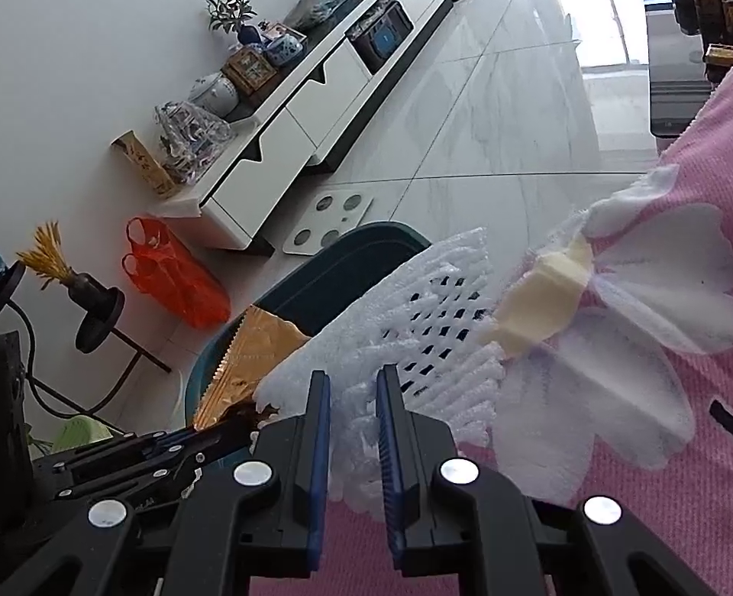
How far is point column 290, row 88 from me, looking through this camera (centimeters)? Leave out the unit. 143
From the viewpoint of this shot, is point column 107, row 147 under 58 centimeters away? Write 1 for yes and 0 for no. 0
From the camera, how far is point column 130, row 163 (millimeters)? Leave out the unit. 1348
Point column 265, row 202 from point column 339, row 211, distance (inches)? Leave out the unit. 9
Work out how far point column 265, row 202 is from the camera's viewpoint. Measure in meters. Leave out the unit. 1.43
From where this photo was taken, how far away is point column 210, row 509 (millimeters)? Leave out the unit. 67
